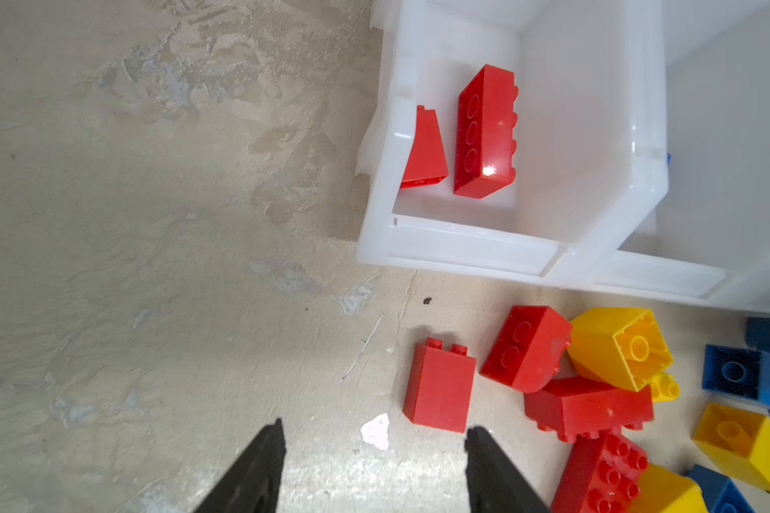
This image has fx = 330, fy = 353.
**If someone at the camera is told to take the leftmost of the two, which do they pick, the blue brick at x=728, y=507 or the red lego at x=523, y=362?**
The red lego

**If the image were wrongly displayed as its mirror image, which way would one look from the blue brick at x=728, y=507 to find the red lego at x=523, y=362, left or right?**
Right

